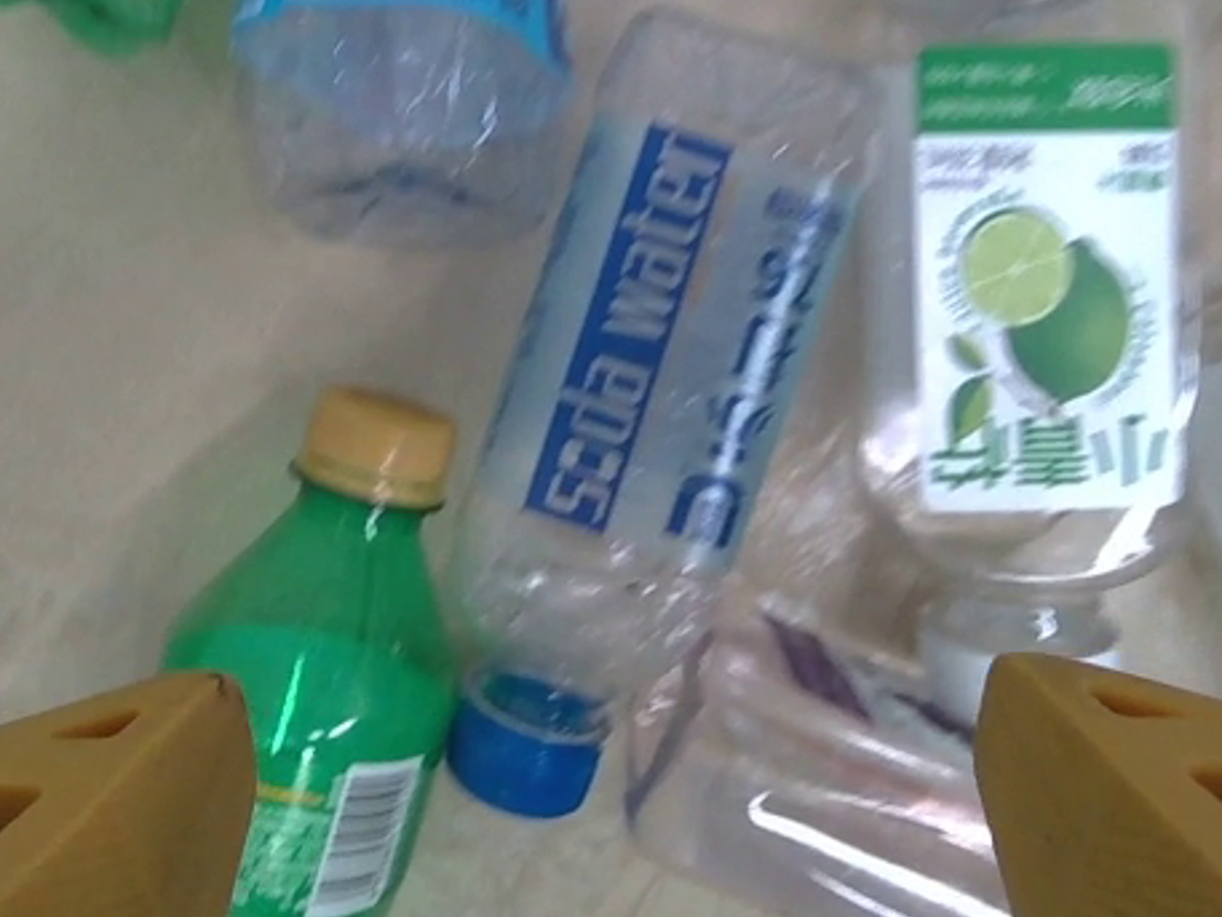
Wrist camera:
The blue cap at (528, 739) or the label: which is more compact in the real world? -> blue cap
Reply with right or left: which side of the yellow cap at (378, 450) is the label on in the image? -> right
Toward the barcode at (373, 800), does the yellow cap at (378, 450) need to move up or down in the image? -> down
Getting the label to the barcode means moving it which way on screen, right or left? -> left
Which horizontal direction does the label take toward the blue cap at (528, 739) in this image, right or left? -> left
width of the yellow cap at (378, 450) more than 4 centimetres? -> no
